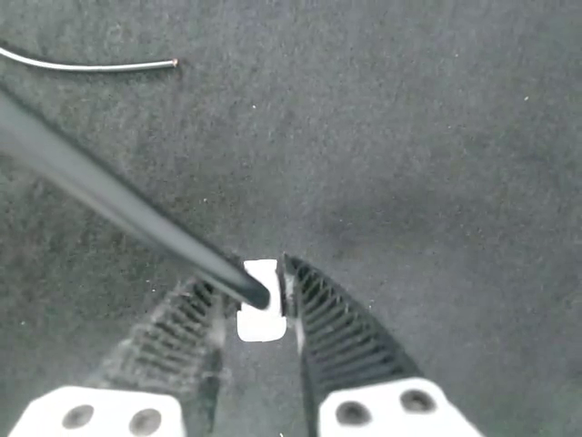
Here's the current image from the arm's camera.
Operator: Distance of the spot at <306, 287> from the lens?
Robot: The z-distance from the camera to the spot at <306, 287> is 11.4 cm.
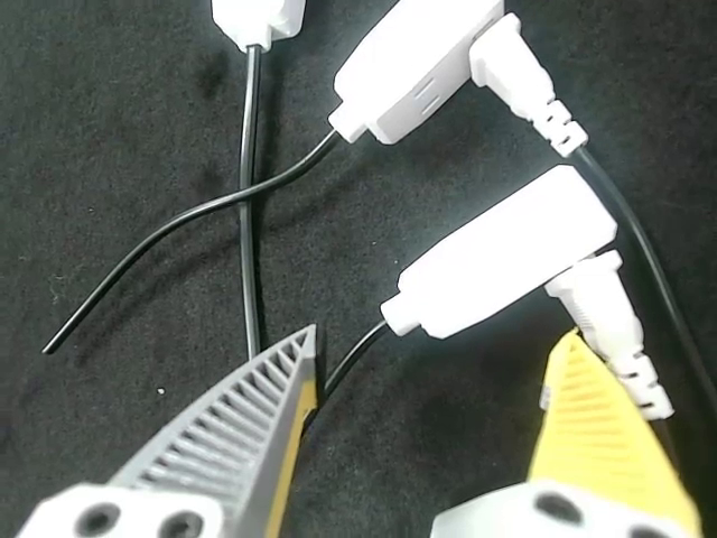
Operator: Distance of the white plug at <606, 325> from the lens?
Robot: The z-distance from the camera to the white plug at <606, 325> is 11.5 cm.
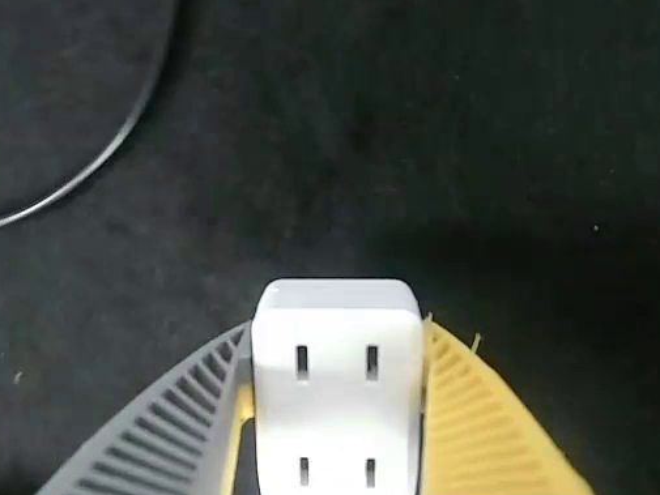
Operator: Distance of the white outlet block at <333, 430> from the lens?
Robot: The z-distance from the camera to the white outlet block at <333, 430> is 11.6 cm.
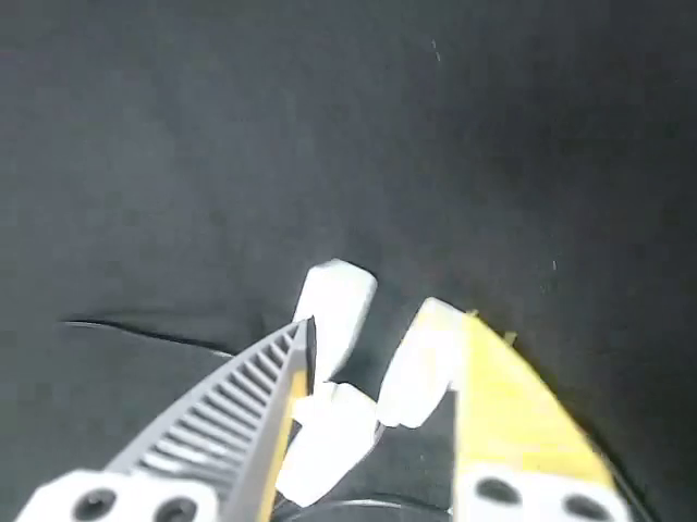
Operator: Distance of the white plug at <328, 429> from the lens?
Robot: The z-distance from the camera to the white plug at <328, 429> is 21.1 cm.
